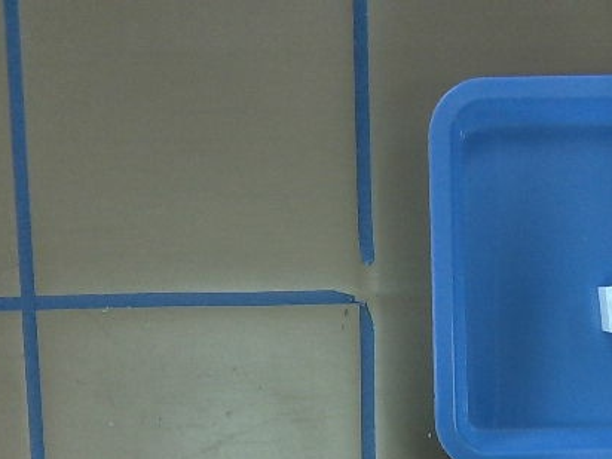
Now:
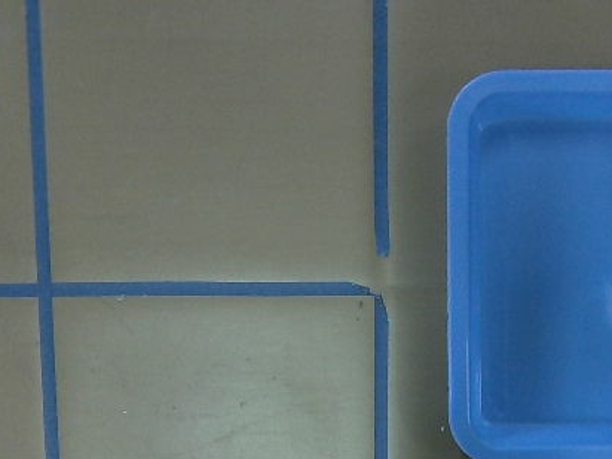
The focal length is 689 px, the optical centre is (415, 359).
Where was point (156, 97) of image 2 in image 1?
[137, 107]
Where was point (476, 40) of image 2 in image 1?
[456, 47]
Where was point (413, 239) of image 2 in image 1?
[397, 246]
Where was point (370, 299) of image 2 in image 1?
[355, 307]
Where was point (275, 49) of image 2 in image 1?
[256, 58]
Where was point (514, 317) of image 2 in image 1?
[500, 322]
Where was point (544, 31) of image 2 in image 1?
[525, 37]
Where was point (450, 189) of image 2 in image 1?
[433, 196]
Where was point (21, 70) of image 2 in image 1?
[1, 82]
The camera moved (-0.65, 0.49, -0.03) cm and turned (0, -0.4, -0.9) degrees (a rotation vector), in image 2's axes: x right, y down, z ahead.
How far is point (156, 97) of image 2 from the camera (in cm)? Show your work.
Match in image 1: (137, 107)
Lens distortion: small
Without the rotation = (137, 107) rotated by (0, 0.4, 0.9) degrees = (147, 103)
Shift in x = 147 - 156 = -9 px, too small to triangulate
Depth ≈ 48.1 cm
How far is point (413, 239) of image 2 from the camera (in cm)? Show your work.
Match in image 1: (397, 246)
Lens distortion: small
Without the rotation = (397, 246) rotated by (0, 0.4, 0.9) degrees = (404, 246)
Shift in x = 404 - 413 = -9 px, too small to triangulate
Depth ≈ 49.3 cm
